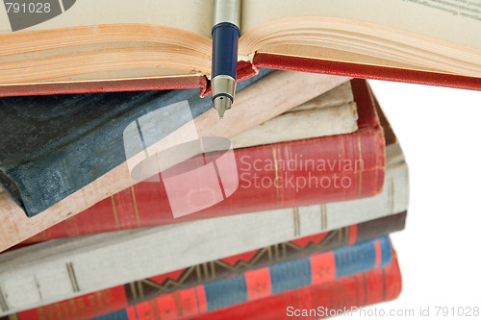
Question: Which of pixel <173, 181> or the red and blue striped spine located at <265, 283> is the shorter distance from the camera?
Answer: pixel <173, 181>

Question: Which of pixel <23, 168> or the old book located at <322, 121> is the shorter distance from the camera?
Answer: pixel <23, 168>

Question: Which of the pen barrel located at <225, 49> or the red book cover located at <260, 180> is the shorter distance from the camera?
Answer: the pen barrel

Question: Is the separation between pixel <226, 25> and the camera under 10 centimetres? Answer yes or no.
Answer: no

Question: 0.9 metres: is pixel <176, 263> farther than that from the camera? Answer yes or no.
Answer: no

